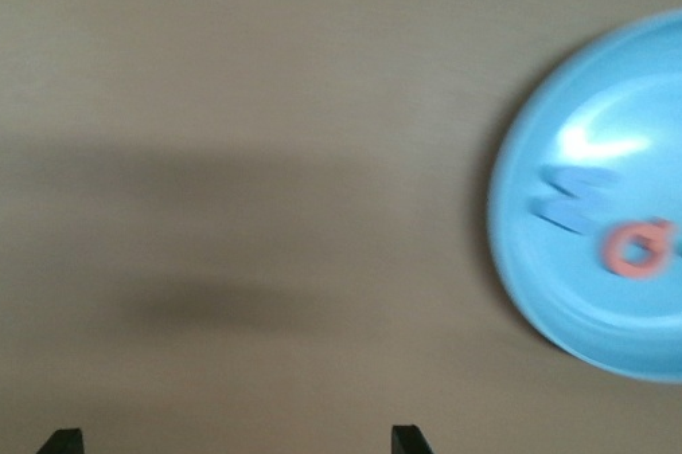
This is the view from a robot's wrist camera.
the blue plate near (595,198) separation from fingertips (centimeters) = 24.8
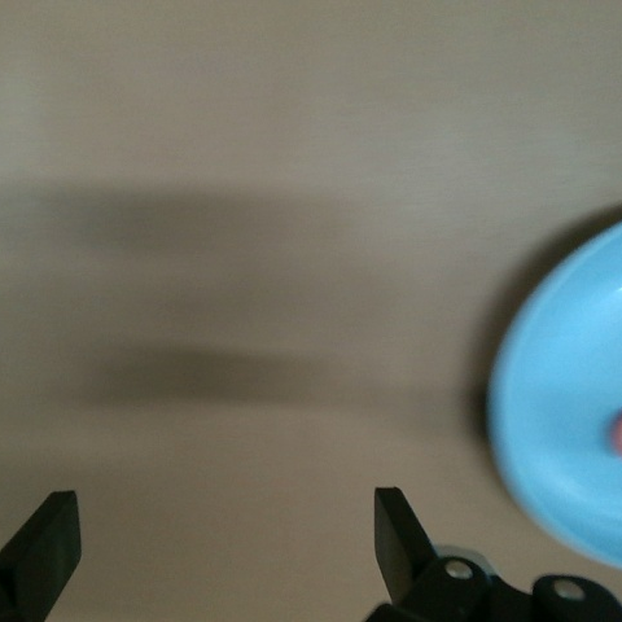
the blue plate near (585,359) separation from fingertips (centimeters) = 20.8
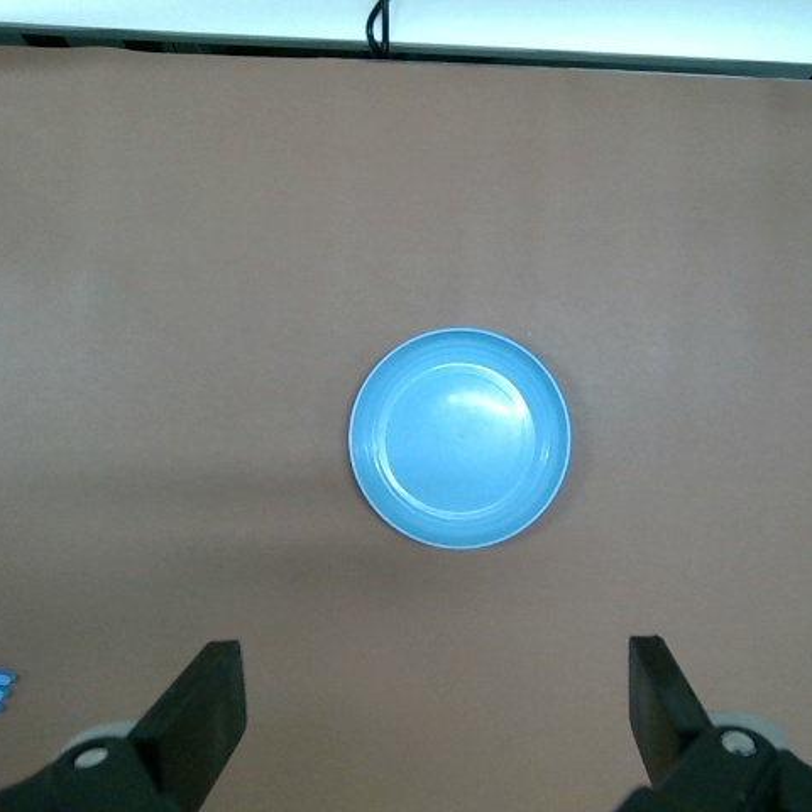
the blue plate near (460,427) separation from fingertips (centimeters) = 44.1
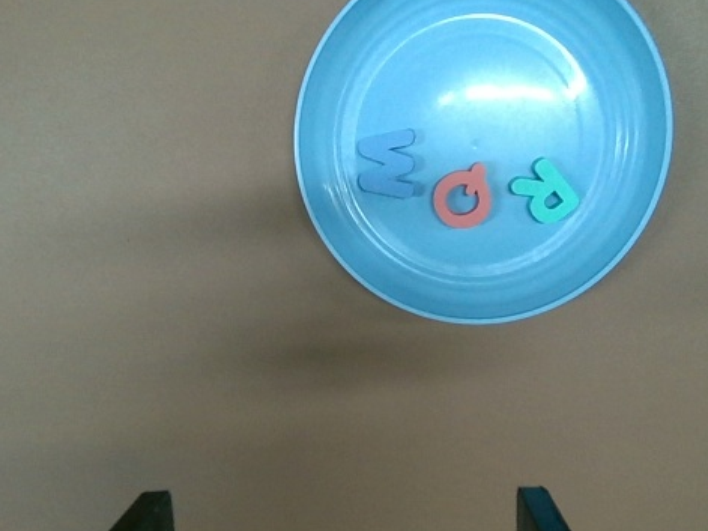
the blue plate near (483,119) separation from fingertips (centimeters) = 22.7
